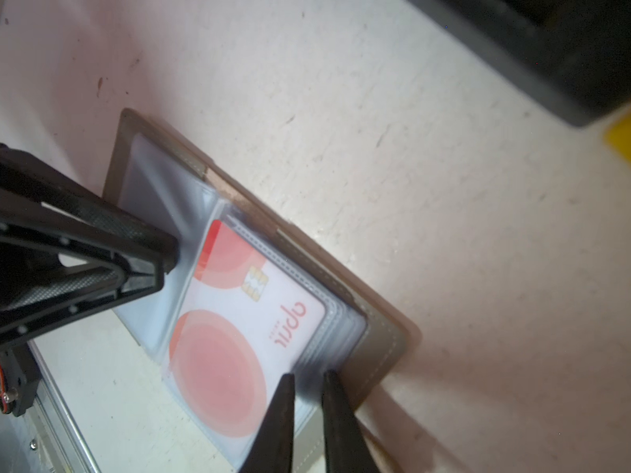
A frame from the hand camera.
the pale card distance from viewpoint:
4 inches.
